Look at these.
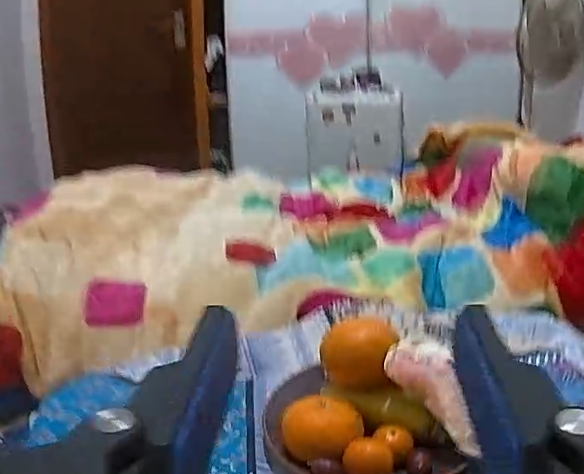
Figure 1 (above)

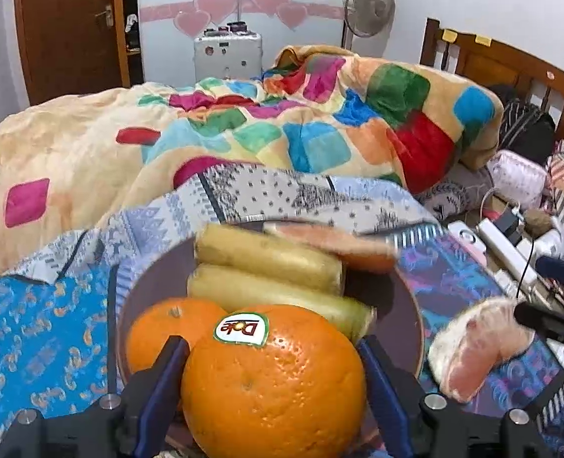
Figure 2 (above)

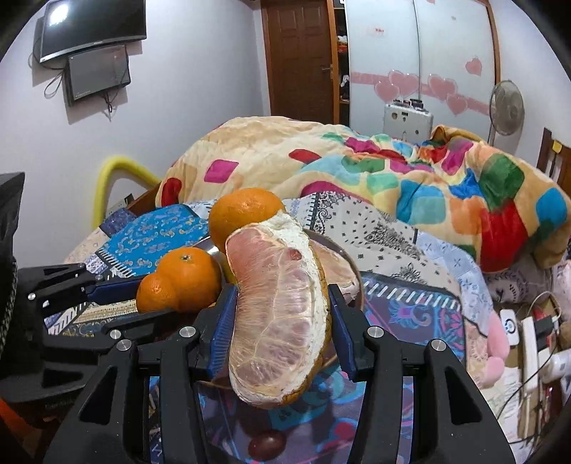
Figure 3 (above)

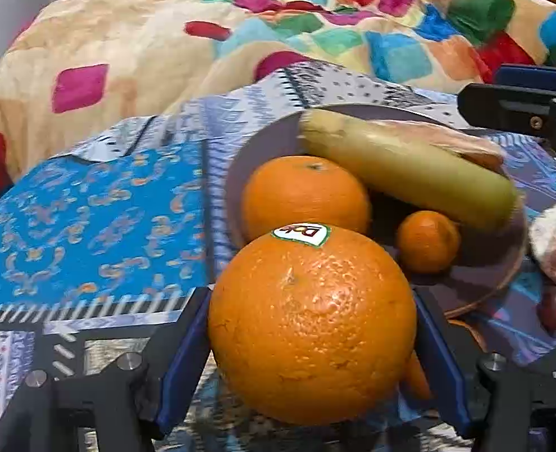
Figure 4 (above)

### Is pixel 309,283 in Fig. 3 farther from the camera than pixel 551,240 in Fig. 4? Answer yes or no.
No

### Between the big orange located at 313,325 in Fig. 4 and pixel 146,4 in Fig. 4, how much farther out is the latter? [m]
Approx. 0.54 m

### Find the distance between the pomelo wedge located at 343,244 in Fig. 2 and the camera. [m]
Approx. 0.20 m

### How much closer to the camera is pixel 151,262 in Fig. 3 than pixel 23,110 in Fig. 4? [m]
0.17 m

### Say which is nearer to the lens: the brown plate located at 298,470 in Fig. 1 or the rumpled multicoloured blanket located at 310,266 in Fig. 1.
The brown plate

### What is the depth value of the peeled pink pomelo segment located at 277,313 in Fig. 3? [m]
Approx. 0.10 m

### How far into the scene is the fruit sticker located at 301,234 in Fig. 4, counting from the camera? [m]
Approx. 0.10 m

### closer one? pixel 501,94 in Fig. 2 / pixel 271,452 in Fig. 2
Pixel 271,452 in Fig. 2

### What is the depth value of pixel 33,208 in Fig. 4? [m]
Approx. 0.22 m

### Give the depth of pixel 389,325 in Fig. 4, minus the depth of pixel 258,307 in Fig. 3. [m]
-0.02 m

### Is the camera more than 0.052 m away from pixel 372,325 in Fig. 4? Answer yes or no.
Yes

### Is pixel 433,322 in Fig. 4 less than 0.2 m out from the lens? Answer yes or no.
Yes

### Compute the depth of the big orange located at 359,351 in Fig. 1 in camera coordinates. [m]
Approx. 0.41 m

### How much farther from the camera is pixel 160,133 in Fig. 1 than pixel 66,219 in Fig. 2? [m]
2.41 m

